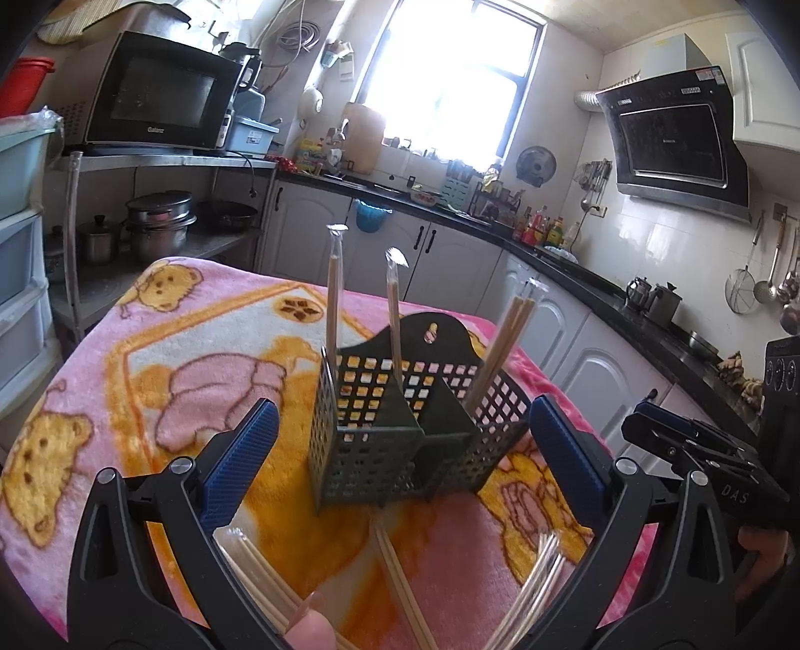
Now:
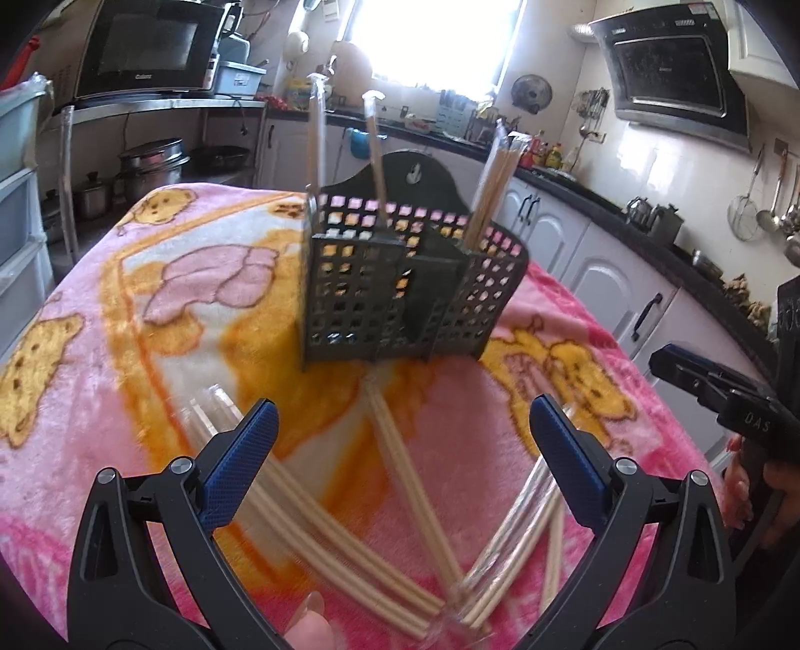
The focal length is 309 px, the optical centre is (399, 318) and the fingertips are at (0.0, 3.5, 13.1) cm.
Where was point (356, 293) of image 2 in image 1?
[372, 465]
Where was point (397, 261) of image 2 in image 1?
[413, 441]
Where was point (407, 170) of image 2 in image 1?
[424, 329]
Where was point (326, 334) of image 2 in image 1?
[341, 490]
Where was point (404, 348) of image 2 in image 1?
[410, 494]
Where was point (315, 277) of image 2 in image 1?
[335, 455]
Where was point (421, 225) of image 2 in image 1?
[432, 379]
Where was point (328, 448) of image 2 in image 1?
[343, 586]
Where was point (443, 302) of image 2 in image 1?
[450, 461]
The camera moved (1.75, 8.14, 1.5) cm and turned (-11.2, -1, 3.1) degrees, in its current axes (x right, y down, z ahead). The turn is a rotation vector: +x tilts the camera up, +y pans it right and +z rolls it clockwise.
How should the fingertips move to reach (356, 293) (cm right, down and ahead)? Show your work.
Match in image 1: (372, 465)
Lens distortion: too large to triangulate
Depth by eye ≈ 20.8 cm
Right of the camera = (x - centre x) × depth / focal length = (356 - 399) × 20.8 / 309 = -2.9 cm
Down from the camera = (y - centre y) × depth / focal length = (293 - 318) × 20.8 / 309 = -1.7 cm
Offset = (right, down, depth) - fingertips = (-2.9, -1.7, 20.8) - (0.0, 3.5, 13.1) = (-2.9, -5.2, 7.7) cm
Would the fingertips close on that exact spot? no
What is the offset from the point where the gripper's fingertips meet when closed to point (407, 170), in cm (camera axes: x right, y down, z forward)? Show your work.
Match in image 1: (424, 329)
Lens distortion: too large to triangulate
Depth by eye ≈ 23.3 cm
Right of the camera ≈ 0.7 cm
Down from the camera ≈ -12.1 cm
Offset = (right, down, depth) - fingertips = (0.7, -12.1, 23.3) - (0.0, 3.5, 13.1) = (0.7, -15.6, 10.2) cm
Would the fingertips close on that exact spot? no
